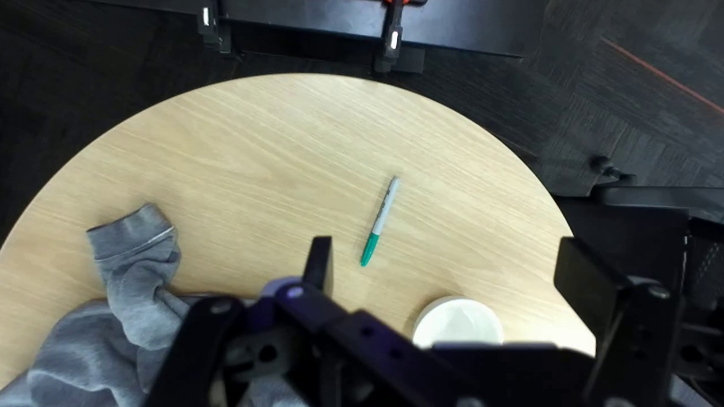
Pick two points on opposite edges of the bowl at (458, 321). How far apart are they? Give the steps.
Actual size ≈ 12.1 cm
Edges: (414, 323), (498, 318)
Apparent size = √((498 - 414)² + (323 - 318)²) = 84 px
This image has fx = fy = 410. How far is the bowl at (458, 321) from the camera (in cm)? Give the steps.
Depth = focal length · actual size / apparent size = 410 · 12.1 / 84 = 59.1 cm
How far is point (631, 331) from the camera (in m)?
0.09
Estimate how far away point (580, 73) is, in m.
1.46
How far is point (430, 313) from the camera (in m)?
0.60
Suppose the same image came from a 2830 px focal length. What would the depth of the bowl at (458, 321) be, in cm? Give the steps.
Depth = focal length · actual size / apparent size = 2830 · 12.1 / 84 = 407.7 cm
